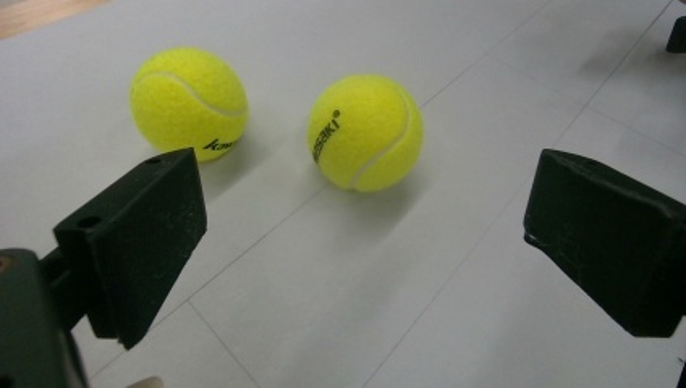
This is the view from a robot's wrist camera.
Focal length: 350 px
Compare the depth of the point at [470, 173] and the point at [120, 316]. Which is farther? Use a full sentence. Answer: Between the point at [470, 173] and the point at [120, 316], the one lying at greater depth is the point at [470, 173].
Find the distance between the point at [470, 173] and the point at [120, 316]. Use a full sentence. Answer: Going straight from the point at [470, 173] to the point at [120, 316] covers 8.4 in.
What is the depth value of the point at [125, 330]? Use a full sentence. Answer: From the lens, the point at [125, 330] is about 2.6 in away.
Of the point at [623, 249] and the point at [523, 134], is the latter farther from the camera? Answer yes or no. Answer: Yes
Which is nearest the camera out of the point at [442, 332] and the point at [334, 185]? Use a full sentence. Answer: Weighing the point at [442, 332] against the point at [334, 185] for camera distance, the nearer is the point at [442, 332].
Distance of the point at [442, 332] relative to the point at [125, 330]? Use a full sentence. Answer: Between the point at [125, 330] and the point at [442, 332], the distance is 5.9 in.
